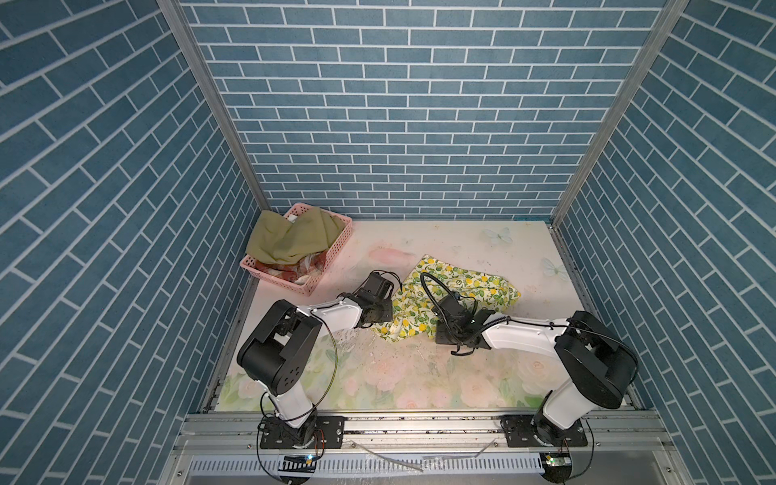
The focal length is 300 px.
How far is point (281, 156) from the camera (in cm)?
104.4
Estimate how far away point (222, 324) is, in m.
0.936
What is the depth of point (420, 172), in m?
1.099
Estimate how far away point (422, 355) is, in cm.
88.2
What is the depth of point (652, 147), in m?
0.796
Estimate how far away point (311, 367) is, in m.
0.863
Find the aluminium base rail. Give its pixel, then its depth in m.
(376, 450), 0.729 m
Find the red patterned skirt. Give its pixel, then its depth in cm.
(311, 264), 93.0 cm
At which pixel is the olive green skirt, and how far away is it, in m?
(272, 239), 1.082 m
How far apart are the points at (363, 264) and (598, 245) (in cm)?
81.9
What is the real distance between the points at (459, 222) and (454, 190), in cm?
15.5
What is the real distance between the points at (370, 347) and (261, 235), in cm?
55.2
